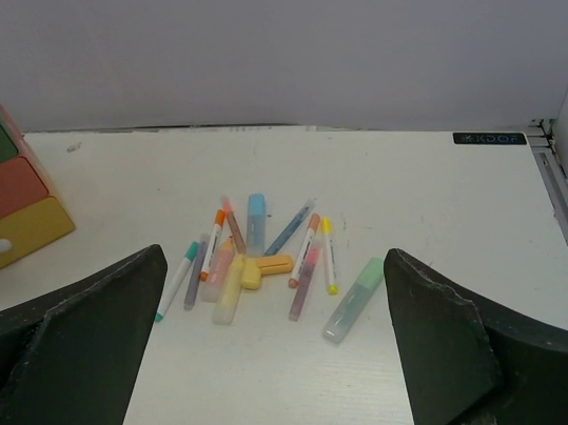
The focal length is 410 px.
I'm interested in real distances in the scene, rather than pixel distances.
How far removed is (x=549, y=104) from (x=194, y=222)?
1.984 feet

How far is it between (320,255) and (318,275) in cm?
3.2

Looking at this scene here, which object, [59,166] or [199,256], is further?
[59,166]

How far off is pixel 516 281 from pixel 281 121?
0.498 meters

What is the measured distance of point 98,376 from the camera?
4.00 inches

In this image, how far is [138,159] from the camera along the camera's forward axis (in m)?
0.760

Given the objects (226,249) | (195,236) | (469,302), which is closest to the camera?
(469,302)

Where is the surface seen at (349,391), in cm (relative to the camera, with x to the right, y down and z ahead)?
(6.6, 18.1, 41.3)

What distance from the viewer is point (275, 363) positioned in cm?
44.5

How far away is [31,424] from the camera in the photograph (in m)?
0.076

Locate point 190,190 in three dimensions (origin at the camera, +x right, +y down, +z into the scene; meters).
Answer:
(-0.152, -0.035, 0.673)

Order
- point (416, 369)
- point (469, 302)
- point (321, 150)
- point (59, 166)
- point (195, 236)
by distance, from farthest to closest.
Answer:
point (59, 166)
point (321, 150)
point (195, 236)
point (416, 369)
point (469, 302)

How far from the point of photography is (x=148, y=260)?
0.136m

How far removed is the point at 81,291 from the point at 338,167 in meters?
0.585

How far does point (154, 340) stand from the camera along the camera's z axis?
0.487m

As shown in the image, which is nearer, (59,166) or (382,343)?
(382,343)

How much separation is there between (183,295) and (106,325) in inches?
17.22

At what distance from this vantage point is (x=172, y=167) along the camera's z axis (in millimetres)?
726

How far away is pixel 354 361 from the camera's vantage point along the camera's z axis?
434 millimetres

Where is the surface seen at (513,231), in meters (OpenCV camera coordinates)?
(0.297, 0.025, 0.524)

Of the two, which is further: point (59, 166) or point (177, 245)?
point (59, 166)

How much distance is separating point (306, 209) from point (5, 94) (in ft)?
2.405

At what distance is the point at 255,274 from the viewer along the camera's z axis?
514 millimetres
